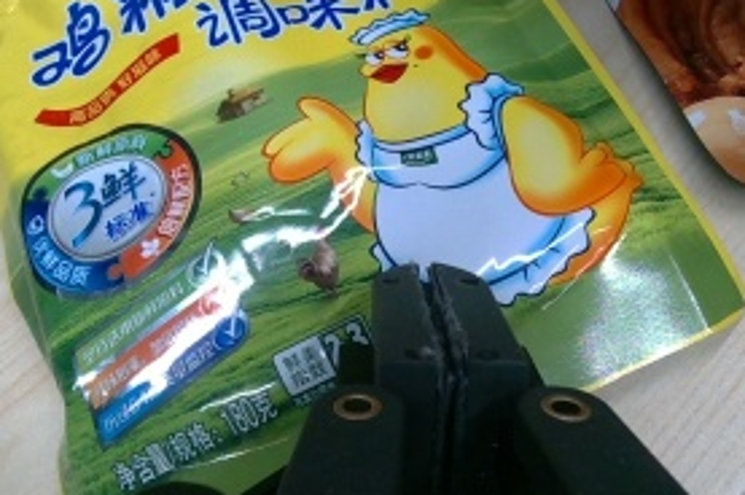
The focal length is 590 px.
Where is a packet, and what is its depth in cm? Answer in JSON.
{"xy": [264, 125], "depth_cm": 12.5}
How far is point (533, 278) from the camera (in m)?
0.109
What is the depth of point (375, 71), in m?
0.130
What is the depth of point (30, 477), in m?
0.126
